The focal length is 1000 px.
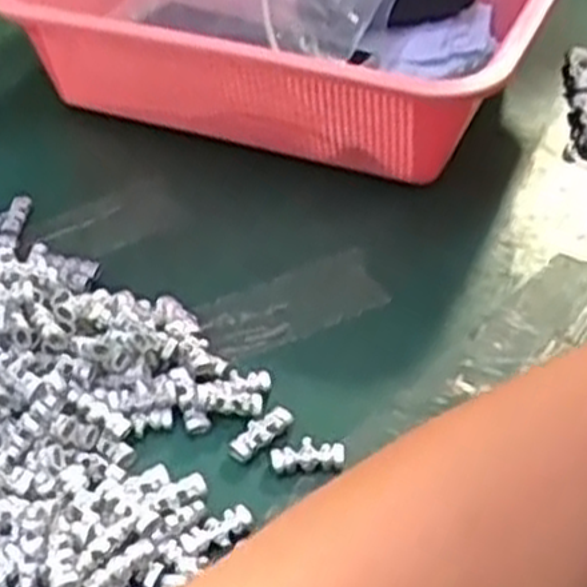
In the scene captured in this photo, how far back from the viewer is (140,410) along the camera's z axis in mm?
425

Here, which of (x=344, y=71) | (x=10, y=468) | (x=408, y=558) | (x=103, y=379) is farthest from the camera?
(x=344, y=71)

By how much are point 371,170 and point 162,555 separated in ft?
0.85

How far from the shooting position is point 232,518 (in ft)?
1.28

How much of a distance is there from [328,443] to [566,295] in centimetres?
15.6

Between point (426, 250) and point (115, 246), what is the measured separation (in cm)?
16.3

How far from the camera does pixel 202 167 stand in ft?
1.88

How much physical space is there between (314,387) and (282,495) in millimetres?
57

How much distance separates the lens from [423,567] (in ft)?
0.95

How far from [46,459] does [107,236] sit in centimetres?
16.9

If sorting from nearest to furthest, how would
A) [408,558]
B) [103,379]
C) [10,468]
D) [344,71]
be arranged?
[408,558] → [10,468] → [103,379] → [344,71]

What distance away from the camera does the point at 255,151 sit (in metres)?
0.58

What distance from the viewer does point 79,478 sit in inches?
15.23

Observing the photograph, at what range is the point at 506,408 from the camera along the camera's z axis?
329mm

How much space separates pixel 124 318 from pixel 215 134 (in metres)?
0.17

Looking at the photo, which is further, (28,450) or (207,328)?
(207,328)

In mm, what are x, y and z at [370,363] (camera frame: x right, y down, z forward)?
(35, 32, 459)

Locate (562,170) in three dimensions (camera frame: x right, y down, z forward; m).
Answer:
(0.147, -0.067, 0.571)

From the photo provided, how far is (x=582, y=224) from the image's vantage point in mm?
541

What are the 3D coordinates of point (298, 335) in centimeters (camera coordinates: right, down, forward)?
(0.2, 2.0, 48.0)

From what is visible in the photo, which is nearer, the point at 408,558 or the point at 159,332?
the point at 408,558

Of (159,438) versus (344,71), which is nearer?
(159,438)

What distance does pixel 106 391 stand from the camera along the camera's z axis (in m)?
0.43
